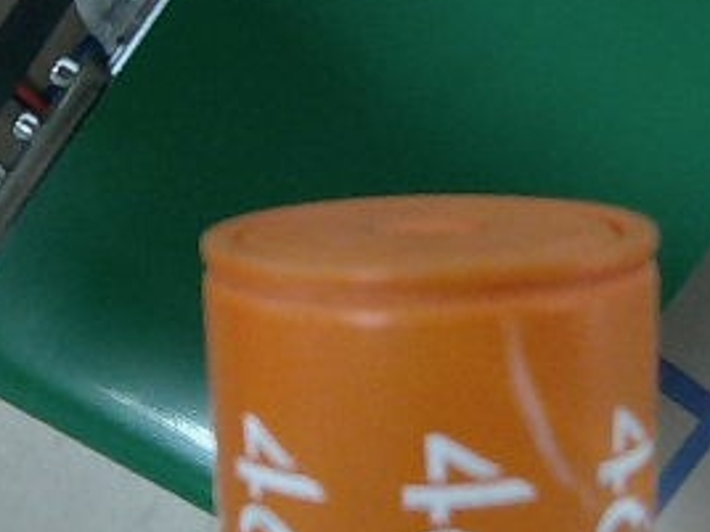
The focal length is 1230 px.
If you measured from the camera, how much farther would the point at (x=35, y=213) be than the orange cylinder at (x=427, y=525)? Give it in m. 0.153m
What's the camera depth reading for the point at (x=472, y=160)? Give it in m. 0.284m
